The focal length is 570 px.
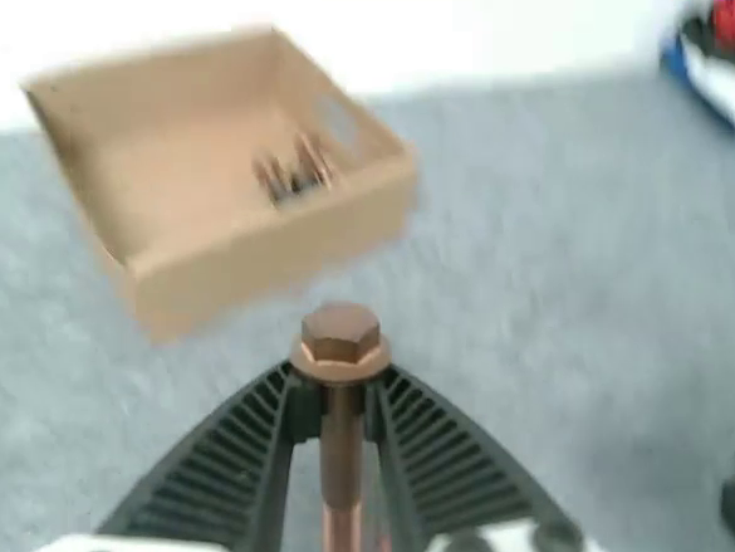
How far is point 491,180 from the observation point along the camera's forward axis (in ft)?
1.552

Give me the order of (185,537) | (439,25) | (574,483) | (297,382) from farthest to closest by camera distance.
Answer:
(439,25), (574,483), (297,382), (185,537)

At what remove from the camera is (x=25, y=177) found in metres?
0.408

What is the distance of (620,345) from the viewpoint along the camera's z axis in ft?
1.247

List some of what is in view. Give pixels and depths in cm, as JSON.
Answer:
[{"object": "bolt", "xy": [341, 343], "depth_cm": 11.8}]

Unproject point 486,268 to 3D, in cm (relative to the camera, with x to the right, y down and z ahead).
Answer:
(8.6, -0.5, 40.9)

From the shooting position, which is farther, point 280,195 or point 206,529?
point 280,195

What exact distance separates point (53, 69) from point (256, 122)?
5.98 inches

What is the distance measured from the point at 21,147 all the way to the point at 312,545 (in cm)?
35.8

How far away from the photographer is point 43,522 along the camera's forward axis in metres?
0.267

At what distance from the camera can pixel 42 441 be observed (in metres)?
0.291

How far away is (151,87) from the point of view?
42.2 cm

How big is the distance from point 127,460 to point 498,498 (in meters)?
0.257

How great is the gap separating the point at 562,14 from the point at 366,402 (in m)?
0.543

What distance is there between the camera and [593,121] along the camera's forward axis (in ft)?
1.813

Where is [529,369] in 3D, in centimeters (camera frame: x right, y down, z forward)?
(10.3, 5.9, 35.9)

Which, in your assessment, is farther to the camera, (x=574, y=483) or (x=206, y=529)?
(x=574, y=483)

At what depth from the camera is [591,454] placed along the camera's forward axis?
0.327 m
